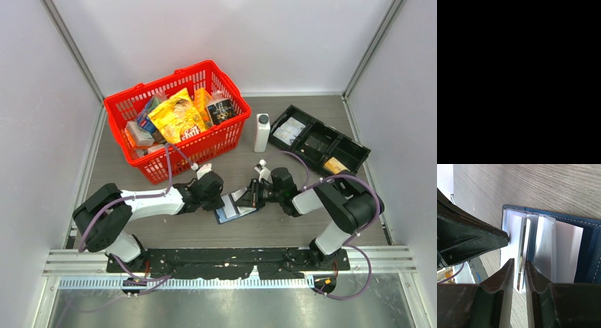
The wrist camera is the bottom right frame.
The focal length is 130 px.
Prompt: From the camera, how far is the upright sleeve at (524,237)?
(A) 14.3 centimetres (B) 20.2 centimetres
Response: A

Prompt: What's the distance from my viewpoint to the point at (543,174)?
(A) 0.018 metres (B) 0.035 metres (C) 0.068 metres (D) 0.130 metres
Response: D

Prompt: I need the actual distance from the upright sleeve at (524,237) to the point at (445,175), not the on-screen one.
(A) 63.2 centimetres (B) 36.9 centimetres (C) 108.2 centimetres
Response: A

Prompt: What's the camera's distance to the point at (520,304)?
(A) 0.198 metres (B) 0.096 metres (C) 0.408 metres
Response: A

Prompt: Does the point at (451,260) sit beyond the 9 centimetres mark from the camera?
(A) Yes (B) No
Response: A

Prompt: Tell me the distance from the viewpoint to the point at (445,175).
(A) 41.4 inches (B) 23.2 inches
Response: B

